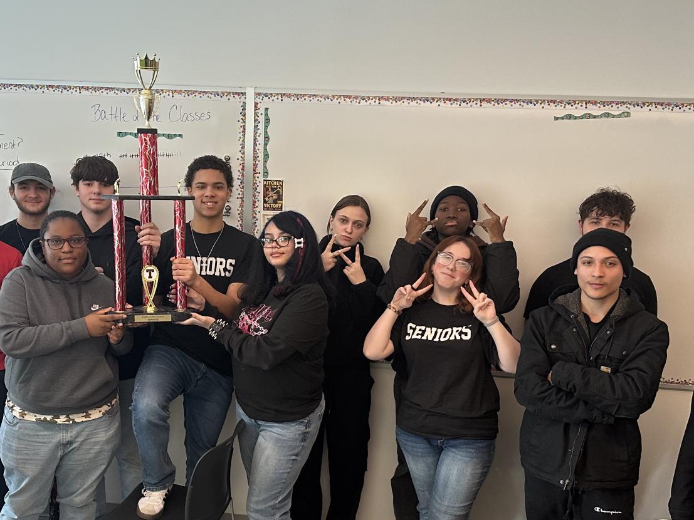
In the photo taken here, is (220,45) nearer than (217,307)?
No

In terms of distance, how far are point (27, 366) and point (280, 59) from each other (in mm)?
1818

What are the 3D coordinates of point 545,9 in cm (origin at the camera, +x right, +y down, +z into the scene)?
(86, -109, 366)

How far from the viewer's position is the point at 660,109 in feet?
11.9

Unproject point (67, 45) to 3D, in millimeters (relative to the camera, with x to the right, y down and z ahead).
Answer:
(-1360, -1035, 3858)

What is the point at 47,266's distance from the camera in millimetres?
3021

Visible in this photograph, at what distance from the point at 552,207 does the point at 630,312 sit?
3.15 feet

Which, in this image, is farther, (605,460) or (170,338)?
(170,338)

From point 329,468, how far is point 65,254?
1.62m

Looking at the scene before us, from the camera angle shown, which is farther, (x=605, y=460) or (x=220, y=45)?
(x=220, y=45)

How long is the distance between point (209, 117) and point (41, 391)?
5.02 ft

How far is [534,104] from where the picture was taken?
368 centimetres

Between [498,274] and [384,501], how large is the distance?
4.46 feet

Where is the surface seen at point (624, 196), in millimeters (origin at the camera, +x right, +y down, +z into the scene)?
(1173, -261, 3483)

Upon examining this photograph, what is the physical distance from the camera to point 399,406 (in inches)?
130

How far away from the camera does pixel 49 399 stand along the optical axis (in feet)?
9.97

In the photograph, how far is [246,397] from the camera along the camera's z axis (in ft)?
10.1

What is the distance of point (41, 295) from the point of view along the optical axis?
3.01 meters

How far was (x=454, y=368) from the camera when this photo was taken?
3134mm

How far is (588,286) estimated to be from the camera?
2827 mm

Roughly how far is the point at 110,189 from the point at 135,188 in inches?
11.1
